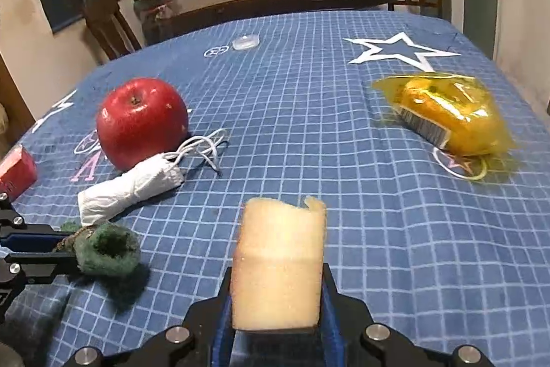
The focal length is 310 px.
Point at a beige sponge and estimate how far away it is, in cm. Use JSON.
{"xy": [280, 262], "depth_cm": 11.8}
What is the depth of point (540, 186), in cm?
16.2
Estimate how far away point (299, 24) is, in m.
0.451
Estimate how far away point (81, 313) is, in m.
0.158
